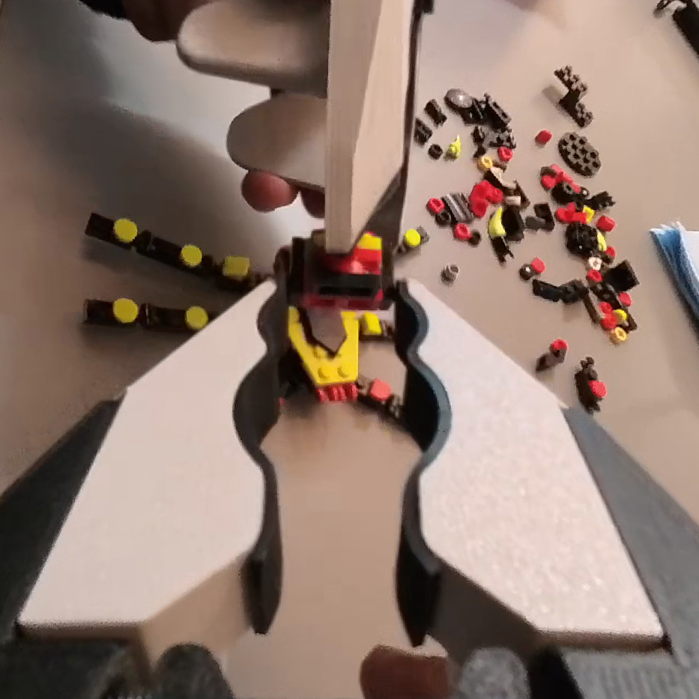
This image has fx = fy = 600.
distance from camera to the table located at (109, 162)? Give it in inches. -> 9.3 inches, roughly.
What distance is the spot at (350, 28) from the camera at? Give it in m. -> The spot at (350, 28) sits about 0.132 meters away.
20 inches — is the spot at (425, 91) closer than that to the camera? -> yep
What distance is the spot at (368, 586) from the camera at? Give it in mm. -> Roughly 214 millimeters from the viewpoint.
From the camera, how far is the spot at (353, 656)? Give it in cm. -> About 20.2 centimeters.
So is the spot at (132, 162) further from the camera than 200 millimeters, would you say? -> yep
